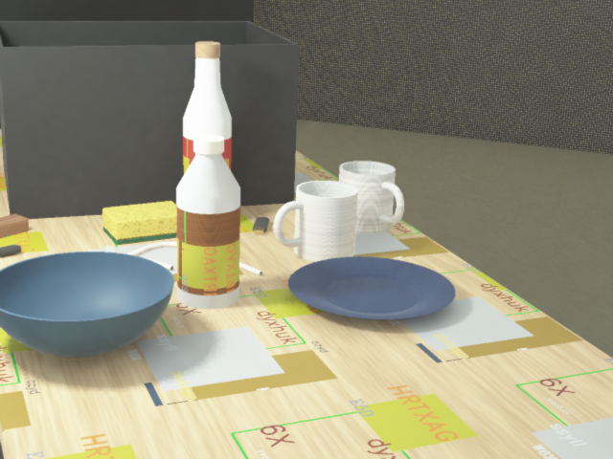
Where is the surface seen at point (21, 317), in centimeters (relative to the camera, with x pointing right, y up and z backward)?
(-24.1, -7.5, -82.2)

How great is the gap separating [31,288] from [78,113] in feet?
1.128

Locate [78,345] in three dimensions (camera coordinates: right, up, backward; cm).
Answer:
(-19.7, -10.0, -83.8)

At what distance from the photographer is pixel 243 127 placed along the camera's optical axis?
1300mm

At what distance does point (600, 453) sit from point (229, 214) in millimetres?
420

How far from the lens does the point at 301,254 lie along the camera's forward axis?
1.148 meters

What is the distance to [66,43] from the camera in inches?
56.73

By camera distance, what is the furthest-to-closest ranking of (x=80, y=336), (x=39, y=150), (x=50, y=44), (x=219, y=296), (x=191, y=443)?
(x=50, y=44) → (x=39, y=150) → (x=219, y=296) → (x=80, y=336) → (x=191, y=443)

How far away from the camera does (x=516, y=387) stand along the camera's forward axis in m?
0.855

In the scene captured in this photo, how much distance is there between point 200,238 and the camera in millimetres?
971

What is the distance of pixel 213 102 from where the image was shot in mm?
1194

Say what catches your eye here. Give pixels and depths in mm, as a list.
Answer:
- mug (374,194): 1225 mm
- USB stick (261,225): 1230 mm
- sponge (141,222): 1171 mm

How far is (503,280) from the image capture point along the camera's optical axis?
9.236 ft

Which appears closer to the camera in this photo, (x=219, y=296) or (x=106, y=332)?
(x=106, y=332)

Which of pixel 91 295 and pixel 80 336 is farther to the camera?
pixel 91 295

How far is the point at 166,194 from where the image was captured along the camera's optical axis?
129.5 cm

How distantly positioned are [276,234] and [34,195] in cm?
33.9

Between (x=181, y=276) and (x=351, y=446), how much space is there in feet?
1.040
